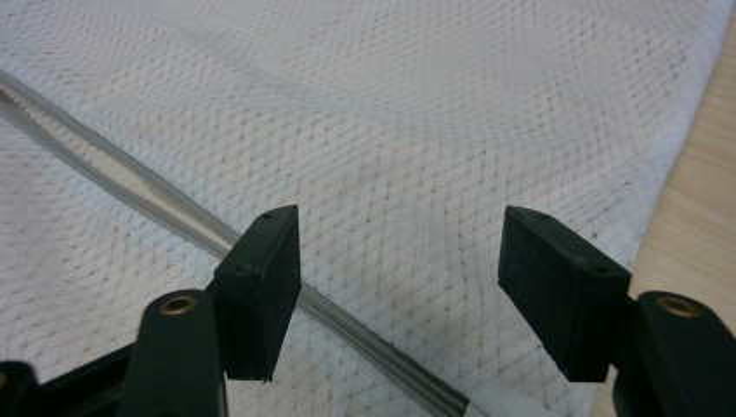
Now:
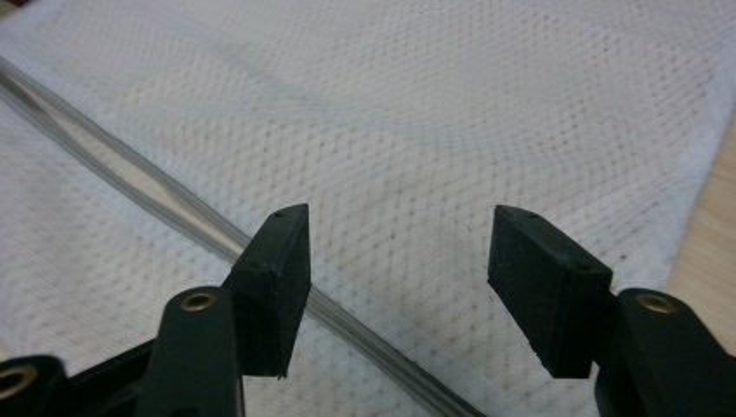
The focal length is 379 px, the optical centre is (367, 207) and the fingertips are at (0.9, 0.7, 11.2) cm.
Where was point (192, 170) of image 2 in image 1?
[168, 160]
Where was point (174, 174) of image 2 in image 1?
[150, 164]
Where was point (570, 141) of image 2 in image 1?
[546, 124]
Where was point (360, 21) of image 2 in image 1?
[338, 9]
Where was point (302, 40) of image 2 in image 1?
[280, 29]
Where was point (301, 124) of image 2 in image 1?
[277, 111]
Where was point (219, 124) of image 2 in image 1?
[195, 113]
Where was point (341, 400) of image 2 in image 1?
[318, 382]
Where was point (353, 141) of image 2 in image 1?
[329, 127]
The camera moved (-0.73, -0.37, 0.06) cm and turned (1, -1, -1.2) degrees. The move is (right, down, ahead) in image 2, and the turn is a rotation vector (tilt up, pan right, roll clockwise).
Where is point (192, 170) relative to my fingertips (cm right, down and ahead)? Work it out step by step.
Match in image 1: (168, 160)
Lens distortion: small
With the camera's turn undone = (168, 160) rotated by (-1, 1, 1.2) degrees = (178, 163)
Disparity in x = 178 - 192 = -14 px
Pixels from centre = 178 - 367 = -189 px
Depth = (focal length * move right - pixels from centre * move ahead) / disparity = (379 * (-0.73) - (-189) * 0.06) / (-14) = (-276.67 - (-11.34)) / (-14) = -265.33 / (-14) = 19.0 cm
Right of the camera = (x - centre x) * depth / focal length = (192 - 367) * 19.0 / 379 = -8.8 cm
Down from the camera = (y - centre y) * depth / focal length = (170 - 207) * 19.0 / 379 = -1.9 cm
From the fingertips = (right, down, depth) - fingertips = (-8.8, -1.9, 19.0) - (0.9, 0.7, 11.2) = (-9.7, -2.6, 7.8) cm
Is that point where the fingertips would close? no
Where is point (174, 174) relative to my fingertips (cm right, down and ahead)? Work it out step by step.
Match in image 1: (150, 164)
Lens distortion: small
With the camera's turn undone = (150, 164) rotated by (-1, 1, 1.2) degrees = (160, 167)
Disparity in x = 160 - 174 = -14 px
Pixels from centre = 160 - 367 = -207 px
Depth = (focal length * move right - pixels from centre * move ahead) / disparity = (379 * (-0.73) - (-207) * 0.06) / (-14) = (-276.67 - (-12.42)) / (-14) = -264.25 / (-14) = 18.9 cm
Right of the camera = (x - centre x) * depth / focal length = (174 - 367) * 18.9 / 379 = -9.6 cm
Down from the camera = (y - centre y) * depth / focal length = (174 - 207) * 18.9 / 379 = -1.6 cm
From the fingertips = (right, down, depth) - fingertips = (-9.6, -1.6, 18.9) - (0.9, 0.7, 11.2) = (-10.5, -2.3, 7.7) cm
Is that point where the fingertips would close? no
